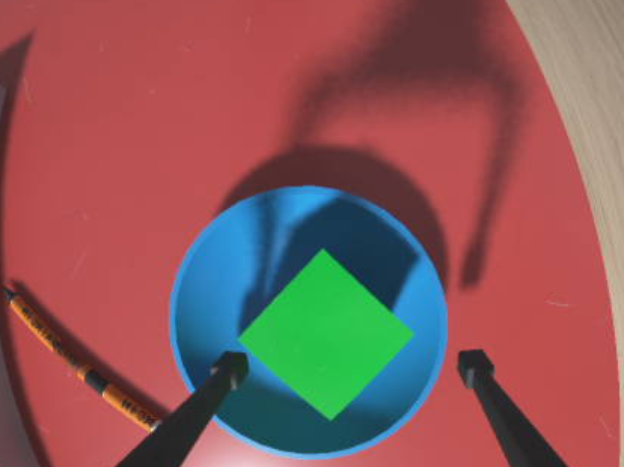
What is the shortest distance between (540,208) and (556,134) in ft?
0.162

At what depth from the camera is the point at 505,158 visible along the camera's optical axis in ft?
0.510

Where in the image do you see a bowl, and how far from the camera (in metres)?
[260,270], 0.150 metres

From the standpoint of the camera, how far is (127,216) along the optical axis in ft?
0.523

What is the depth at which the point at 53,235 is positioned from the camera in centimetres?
16.0

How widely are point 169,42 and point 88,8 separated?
0.098 m

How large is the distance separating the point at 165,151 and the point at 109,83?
6.7 centimetres

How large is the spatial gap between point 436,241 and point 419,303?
3.4cm

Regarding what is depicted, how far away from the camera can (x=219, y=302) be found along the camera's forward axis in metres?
0.146

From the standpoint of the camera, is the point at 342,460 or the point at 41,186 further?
the point at 41,186

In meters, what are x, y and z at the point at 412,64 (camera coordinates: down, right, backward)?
(-0.091, 0.051, -0.162)

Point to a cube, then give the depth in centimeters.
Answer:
(326, 336), 10.5 centimeters

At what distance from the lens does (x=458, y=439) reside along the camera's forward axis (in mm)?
142

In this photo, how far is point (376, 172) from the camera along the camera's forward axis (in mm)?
157

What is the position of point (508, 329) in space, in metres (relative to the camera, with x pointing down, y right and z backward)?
(0.049, 0.097, -0.147)

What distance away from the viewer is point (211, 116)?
163 millimetres

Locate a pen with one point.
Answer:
(82,365)

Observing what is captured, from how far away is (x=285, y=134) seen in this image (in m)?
0.160
